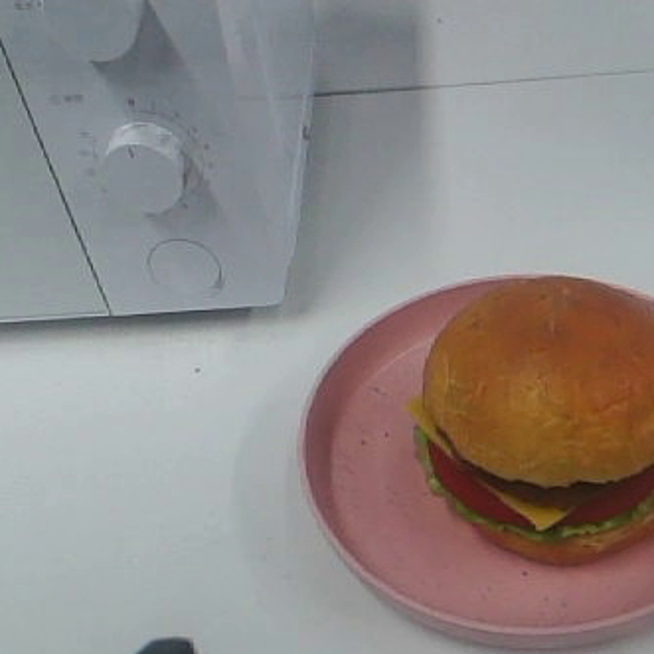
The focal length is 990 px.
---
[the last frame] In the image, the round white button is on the left.
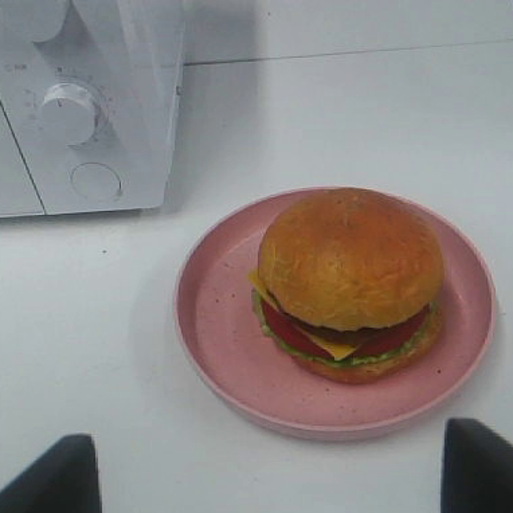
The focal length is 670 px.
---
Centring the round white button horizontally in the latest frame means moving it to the right.
